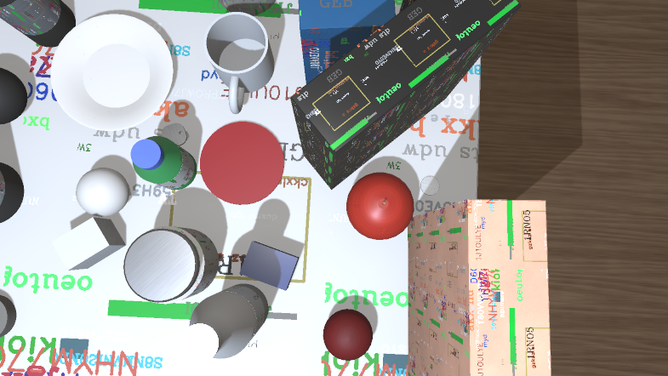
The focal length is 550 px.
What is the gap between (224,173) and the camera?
67.5 centimetres

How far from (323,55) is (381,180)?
0.150 meters

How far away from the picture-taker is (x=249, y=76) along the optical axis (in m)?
0.630

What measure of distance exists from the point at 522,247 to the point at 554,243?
124.0 centimetres

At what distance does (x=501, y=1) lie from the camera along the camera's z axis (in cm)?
42.1

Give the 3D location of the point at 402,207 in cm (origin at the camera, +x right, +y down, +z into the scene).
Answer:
(7.5, 2.2, 61.1)

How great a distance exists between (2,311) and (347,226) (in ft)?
1.329

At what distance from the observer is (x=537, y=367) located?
37.9cm

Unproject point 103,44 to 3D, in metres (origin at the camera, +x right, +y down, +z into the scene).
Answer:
(-0.284, -0.177, 0.688)

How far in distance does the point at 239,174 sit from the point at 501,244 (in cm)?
37.4

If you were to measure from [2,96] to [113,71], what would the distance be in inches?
4.81

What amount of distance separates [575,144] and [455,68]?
122.7 centimetres

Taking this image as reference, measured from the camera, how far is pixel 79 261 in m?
0.614

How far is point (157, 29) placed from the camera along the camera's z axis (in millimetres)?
696

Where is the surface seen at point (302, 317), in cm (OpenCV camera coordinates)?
(-3.7, 15.4, 66.3)

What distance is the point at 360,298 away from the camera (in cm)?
66.6

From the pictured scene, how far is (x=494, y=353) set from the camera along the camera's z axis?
0.379 meters

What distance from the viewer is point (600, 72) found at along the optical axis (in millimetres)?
1578
